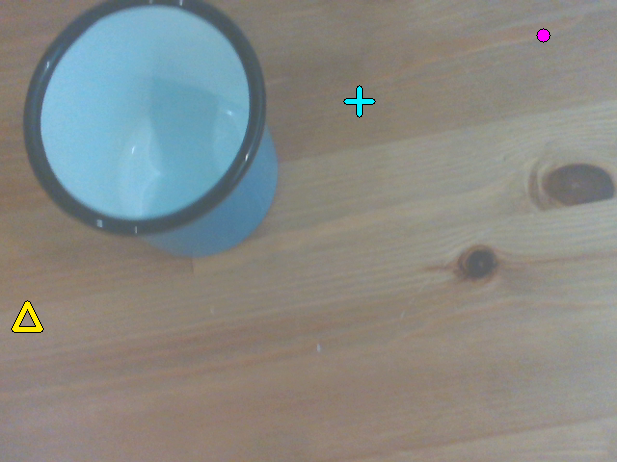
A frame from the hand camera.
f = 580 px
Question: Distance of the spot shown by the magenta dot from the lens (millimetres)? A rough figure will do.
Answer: 290 millimeters

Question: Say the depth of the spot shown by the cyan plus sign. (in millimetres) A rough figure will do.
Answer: 293 millimeters

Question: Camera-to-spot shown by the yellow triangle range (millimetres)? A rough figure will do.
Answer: 287 millimeters

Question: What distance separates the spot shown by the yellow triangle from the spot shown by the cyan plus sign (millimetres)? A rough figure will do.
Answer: 195 millimeters

